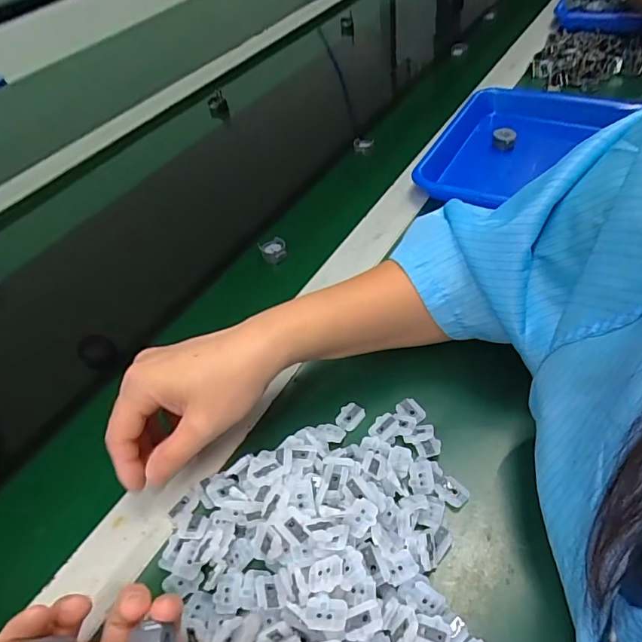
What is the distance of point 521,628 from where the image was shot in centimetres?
22.9

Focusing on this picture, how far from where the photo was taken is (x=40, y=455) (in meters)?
0.365

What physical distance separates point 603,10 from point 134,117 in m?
0.773

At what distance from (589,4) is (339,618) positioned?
0.975 m

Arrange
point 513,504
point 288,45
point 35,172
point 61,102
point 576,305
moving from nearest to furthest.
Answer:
point 576,305, point 513,504, point 35,172, point 288,45, point 61,102

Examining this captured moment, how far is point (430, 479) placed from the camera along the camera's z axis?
284mm

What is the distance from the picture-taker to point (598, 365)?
210mm

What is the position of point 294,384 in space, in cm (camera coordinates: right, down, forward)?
(-1.9, 5.5, 37.6)

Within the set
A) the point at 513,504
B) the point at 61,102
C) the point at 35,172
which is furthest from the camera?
the point at 61,102

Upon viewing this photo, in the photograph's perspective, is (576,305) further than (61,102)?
No

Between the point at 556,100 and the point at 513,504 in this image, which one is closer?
the point at 513,504

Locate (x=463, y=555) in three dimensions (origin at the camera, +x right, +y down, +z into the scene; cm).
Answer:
(9.0, 14.7, 25.9)

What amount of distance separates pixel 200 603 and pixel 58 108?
1.353m

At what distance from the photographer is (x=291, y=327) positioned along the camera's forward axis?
0.291 metres

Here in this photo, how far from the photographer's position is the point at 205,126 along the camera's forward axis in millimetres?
785

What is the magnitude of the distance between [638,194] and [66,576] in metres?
0.391

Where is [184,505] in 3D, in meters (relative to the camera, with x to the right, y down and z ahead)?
(-0.089, 0.126, 0.305)

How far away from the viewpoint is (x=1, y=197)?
0.706 meters

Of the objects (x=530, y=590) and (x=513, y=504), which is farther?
(x=513, y=504)

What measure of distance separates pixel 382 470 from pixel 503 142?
44.2cm

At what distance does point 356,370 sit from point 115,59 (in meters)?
1.165

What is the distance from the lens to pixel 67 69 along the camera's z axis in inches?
48.72

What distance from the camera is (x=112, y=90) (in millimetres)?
1291
